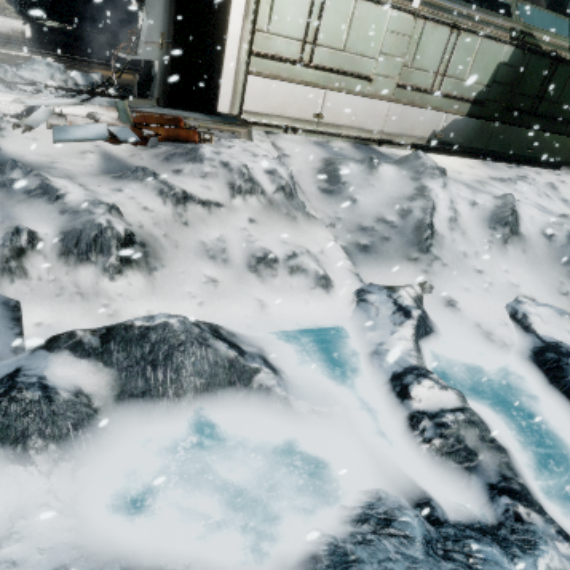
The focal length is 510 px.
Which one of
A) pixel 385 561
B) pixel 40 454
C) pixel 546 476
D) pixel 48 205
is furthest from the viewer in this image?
pixel 48 205

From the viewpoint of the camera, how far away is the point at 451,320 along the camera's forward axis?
7916mm

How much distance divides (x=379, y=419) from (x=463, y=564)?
221 cm

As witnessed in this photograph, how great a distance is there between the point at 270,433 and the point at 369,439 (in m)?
1.09

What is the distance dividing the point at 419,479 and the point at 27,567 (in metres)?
3.56

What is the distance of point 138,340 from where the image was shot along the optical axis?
5.29 meters

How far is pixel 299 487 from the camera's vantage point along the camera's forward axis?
15.9 feet

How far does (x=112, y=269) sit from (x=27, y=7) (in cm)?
1239

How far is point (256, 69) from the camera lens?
35.3ft

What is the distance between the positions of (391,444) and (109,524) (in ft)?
9.82

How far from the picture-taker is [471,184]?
39.3ft

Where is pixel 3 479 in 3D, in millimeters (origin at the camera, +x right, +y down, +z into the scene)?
(-2232, 1575, 4104)

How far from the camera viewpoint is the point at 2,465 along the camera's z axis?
13.7 feet

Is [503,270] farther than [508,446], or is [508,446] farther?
[503,270]

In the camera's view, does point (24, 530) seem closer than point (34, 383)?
Yes

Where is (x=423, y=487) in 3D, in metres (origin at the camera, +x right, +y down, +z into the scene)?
(1.41, 2.06, 4.91)

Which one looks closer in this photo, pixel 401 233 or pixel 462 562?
pixel 462 562

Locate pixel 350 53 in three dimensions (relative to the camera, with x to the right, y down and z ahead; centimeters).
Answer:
(144, -486, 1136)

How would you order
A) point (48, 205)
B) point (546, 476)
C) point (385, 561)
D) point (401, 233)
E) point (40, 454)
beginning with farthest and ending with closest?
1. point (401, 233)
2. point (48, 205)
3. point (546, 476)
4. point (40, 454)
5. point (385, 561)

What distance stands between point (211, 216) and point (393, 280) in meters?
3.09

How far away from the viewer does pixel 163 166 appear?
822cm

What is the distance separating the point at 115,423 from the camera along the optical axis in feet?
15.8

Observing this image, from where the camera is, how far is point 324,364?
6577mm
